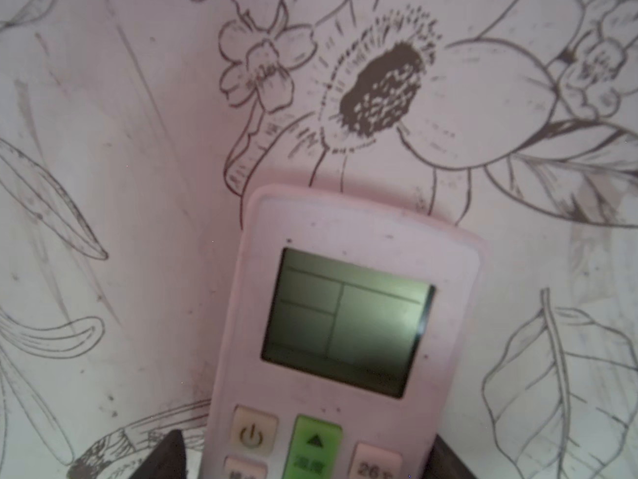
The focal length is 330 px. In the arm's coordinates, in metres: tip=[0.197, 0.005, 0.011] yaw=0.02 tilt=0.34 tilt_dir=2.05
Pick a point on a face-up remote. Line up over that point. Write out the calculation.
Face-up remote: pixel (356, 274)
Spot straight below the gripper: (294, 448)
Gap right in the picture ≈ 0.015 m
Gap up in the picture ≈ 0.050 m
Picture right, in the arm's axes = (cos(yaw), sin(yaw)) = (cos(0.02), sin(0.02)) = (1.000, 0.020)
Picture up, in the arm's axes = (-sin(yaw), cos(yaw)) = (-0.020, 1.000)
Move = gap right × picture right + gap up × picture up = 0.015 × (1.000, 0.020) + 0.050 × (-0.020, 1.000) = (0.014, 0.050) m
Goal = tip + move = (0.197, 0.005) + (0.014, 0.050) = (0.211, 0.055) m
Length of the move = √(0.014² + 0.050²) = 0.052 m
Lined up already (within 0.02 m)? 0.052 ≥ 0.02, so no
